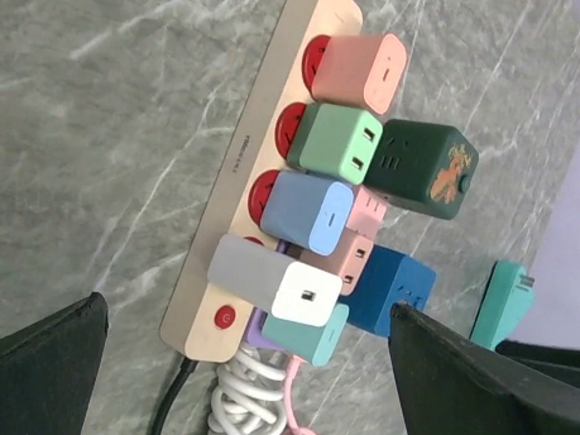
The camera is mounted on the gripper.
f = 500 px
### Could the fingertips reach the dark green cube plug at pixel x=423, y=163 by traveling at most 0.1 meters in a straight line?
nope

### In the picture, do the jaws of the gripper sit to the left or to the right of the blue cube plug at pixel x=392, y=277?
left

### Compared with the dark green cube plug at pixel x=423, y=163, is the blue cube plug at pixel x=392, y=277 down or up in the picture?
down

